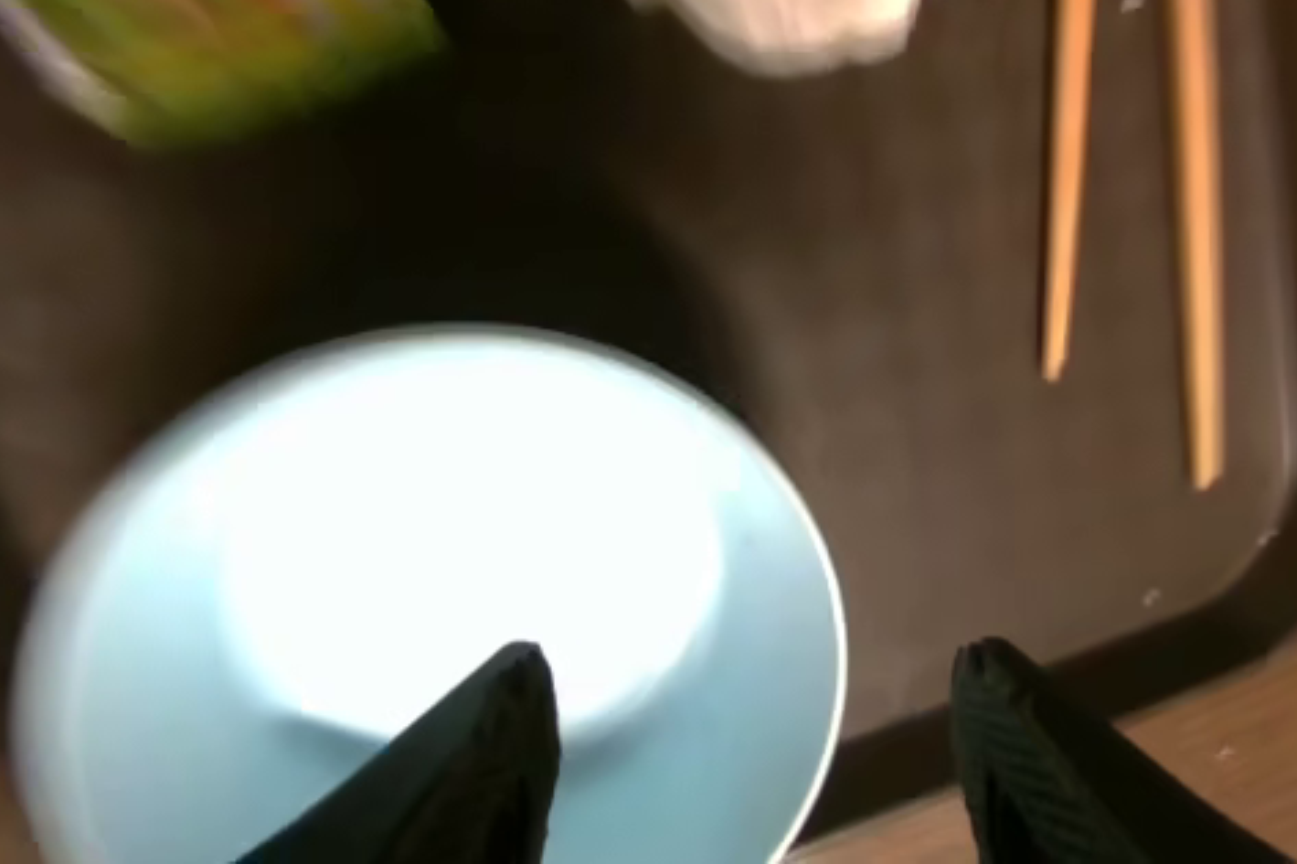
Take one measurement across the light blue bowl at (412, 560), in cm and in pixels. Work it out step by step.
Actual size ≈ 11.9 cm
Edge pixels: (37, 595), (840, 595)
Size in pixels = 840 − 37 = 803 px
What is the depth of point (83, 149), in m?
0.153
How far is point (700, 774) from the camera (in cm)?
17.7
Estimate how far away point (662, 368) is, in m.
0.185
